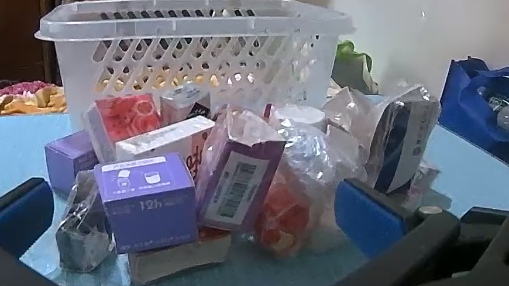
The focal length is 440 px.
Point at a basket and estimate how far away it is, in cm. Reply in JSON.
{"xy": [257, 51], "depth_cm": 37.4}
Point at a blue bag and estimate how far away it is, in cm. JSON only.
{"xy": [468, 115], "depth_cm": 64.7}
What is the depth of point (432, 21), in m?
0.918
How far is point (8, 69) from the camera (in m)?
2.384
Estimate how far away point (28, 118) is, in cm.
49.2
